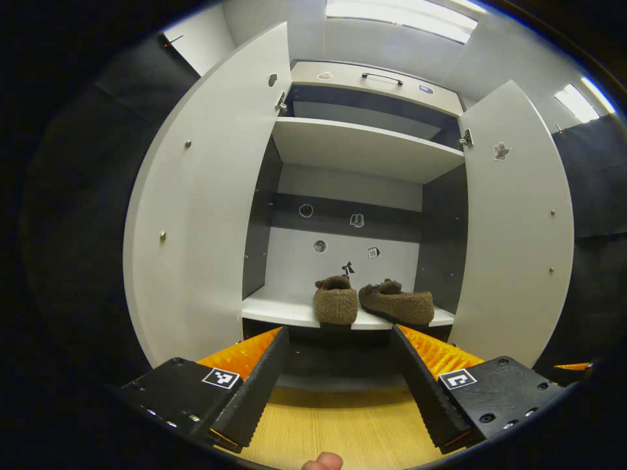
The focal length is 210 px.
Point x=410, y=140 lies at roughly 39.6 cm from the camera.
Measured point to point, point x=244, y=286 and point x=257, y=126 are 37.5 cm apart.
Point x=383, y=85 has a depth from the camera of 39.6 cm.
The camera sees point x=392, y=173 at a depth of 62.1 cm.
